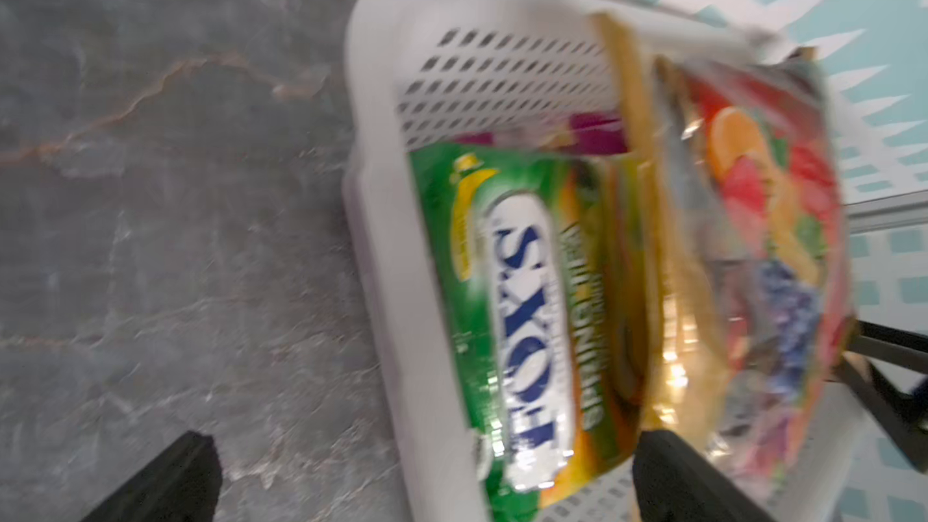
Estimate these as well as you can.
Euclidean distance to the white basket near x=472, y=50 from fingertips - 14.6 centimetres
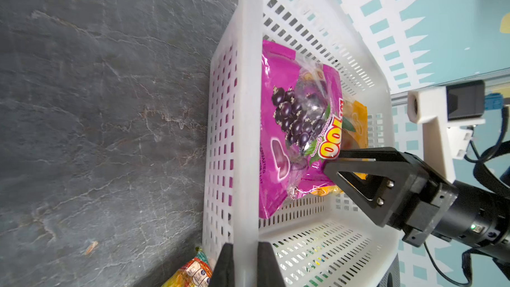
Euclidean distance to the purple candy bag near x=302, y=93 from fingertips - 13.4 centimetres
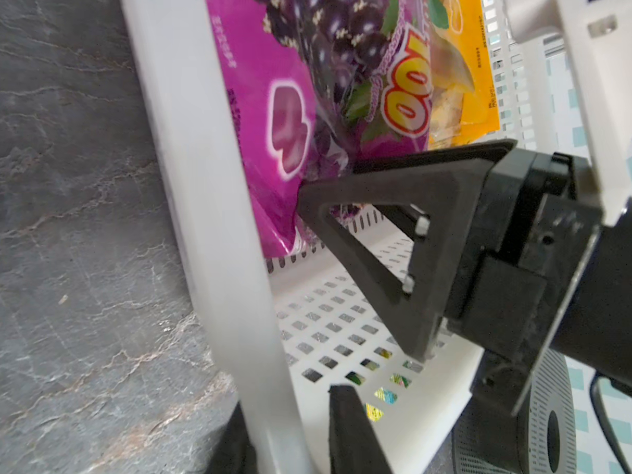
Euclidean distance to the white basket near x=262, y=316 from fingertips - 3.7 centimetres
